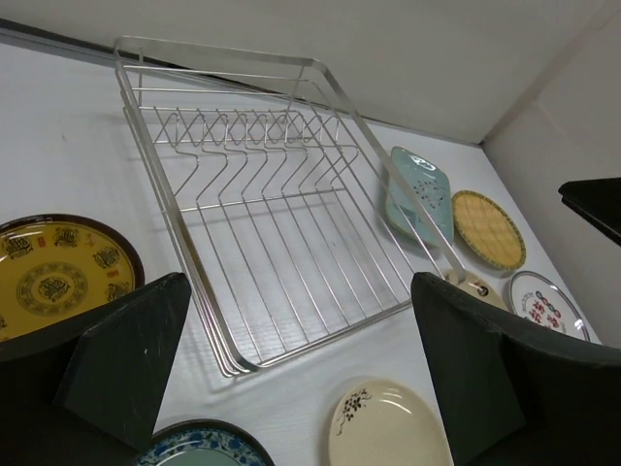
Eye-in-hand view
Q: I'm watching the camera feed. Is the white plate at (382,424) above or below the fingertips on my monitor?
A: The white plate at (382,424) appears below the fingertips in the image.
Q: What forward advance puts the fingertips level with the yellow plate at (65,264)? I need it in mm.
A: The yellow plate at (65,264): 130 millimeters.
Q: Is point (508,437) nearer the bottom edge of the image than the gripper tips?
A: Yes.
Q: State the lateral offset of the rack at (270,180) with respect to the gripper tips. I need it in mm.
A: Just about 56 millimeters left.
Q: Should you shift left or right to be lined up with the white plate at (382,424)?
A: Easy: right.
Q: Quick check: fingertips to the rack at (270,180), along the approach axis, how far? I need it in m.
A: 0.332 meters along the approach axis.
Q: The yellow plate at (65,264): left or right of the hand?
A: It's left for the yellow plate at (65,264).
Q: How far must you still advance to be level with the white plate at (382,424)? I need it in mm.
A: About 21 millimeters, forward only.
